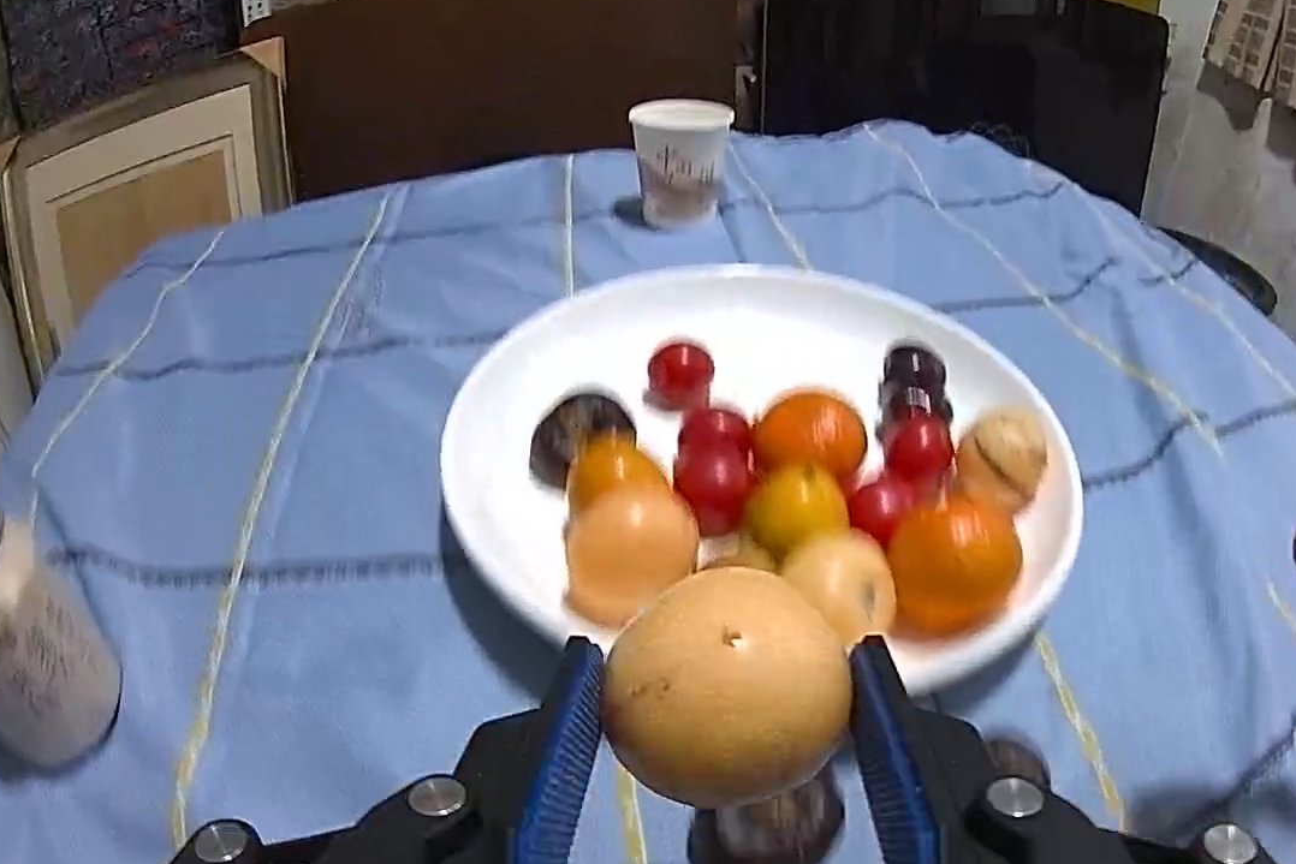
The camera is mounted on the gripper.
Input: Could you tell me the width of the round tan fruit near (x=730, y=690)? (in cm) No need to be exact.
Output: 4
